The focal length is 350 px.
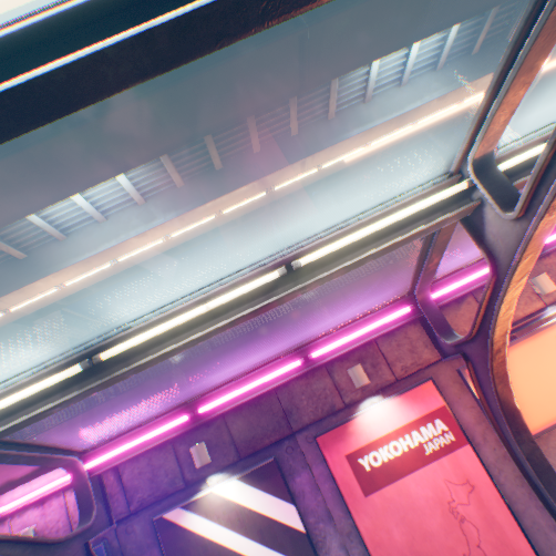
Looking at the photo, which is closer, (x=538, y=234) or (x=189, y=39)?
(x=189, y=39)

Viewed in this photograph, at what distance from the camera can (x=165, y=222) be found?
47.5ft

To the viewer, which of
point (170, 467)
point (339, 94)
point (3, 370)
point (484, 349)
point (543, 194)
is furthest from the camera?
point (3, 370)

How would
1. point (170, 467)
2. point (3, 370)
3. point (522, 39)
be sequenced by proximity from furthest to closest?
point (3, 370) > point (170, 467) > point (522, 39)

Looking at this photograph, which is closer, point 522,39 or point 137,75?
point 137,75

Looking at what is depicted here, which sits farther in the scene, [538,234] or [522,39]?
[538,234]

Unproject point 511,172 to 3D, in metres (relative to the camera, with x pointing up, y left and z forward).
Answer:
(1.27, -2.80, 4.34)

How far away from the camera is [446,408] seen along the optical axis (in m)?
7.05

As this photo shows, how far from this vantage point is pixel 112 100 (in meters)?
9.56

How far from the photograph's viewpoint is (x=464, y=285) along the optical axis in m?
6.98

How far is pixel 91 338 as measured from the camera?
97.7 feet

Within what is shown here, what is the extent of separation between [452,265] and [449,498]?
476 cm

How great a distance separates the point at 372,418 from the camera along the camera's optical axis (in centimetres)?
709

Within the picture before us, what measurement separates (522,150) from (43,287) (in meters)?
16.4

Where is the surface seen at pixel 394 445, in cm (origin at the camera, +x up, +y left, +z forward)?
(-331, -229, 690)

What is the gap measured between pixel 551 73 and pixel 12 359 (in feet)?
95.6

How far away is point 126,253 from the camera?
15.1 meters

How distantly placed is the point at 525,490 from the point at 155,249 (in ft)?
48.3

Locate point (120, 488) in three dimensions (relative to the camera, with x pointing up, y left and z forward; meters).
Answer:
(-4.33, 3.23, 7.09)

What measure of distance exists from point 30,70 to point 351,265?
128 inches

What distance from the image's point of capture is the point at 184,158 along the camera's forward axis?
14.0 meters

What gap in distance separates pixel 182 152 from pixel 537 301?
12.2 m

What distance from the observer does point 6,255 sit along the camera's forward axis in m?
14.4
